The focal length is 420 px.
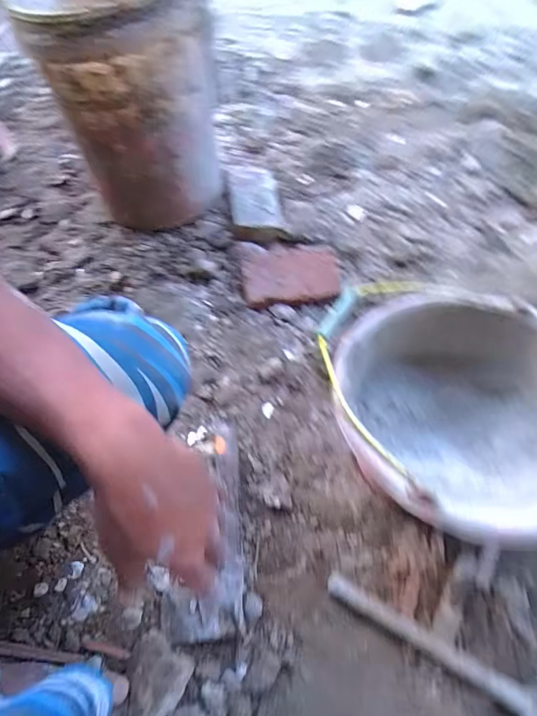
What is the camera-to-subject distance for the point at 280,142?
1124mm

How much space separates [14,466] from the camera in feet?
1.06

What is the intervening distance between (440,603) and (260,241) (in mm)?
713

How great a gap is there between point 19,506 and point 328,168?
98.4 centimetres

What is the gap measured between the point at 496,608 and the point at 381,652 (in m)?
0.16

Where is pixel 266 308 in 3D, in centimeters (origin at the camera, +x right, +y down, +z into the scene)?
(-1.0, -8.9, 80.5)

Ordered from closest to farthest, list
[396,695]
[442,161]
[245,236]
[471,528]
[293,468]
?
[471,528], [396,695], [293,468], [245,236], [442,161]

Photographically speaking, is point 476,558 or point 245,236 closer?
point 476,558

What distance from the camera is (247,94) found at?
1.38 metres

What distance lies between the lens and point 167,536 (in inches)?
10.57

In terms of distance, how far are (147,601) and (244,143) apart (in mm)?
1035

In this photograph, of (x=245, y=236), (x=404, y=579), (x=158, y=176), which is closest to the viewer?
(x=404, y=579)

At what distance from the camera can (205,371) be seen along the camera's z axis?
2.338 feet

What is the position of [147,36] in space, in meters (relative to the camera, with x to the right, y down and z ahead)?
(-0.183, -0.468, 0.634)

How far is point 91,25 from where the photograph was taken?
58.4cm

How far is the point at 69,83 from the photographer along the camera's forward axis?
641 mm

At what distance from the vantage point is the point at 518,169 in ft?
3.55

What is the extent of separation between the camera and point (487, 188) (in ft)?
3.52

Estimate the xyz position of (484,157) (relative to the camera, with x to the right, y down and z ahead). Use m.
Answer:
(0.508, -0.475, 1.115)

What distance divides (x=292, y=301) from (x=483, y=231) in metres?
0.49

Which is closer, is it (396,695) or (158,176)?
(396,695)

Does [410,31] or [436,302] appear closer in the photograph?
[436,302]

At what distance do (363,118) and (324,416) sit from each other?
3.152ft
